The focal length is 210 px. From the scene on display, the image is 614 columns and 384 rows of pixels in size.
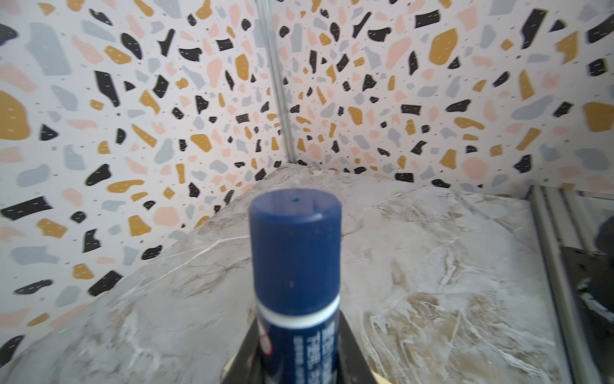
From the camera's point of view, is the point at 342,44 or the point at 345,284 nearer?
the point at 345,284

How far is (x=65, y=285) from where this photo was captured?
42.2 cm

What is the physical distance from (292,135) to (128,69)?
1.704 ft

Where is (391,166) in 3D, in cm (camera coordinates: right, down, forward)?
(28.8, -10.8, 69.7)

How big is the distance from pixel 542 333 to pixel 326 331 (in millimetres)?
407

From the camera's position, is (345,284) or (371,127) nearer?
(345,284)

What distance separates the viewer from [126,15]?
42.4 centimetres

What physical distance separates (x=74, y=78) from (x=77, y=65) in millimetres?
22

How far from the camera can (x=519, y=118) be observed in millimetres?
482

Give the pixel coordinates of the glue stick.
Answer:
(296,266)

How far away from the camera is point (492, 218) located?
0.462 metres

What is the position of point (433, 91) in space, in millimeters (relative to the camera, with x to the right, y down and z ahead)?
(334, -266, 547)

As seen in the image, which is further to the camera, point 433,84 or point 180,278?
point 433,84

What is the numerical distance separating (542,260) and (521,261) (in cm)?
3.2

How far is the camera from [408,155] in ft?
2.142

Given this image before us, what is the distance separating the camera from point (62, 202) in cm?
40.0

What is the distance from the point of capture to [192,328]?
364 millimetres

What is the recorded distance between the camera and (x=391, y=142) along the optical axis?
662 mm
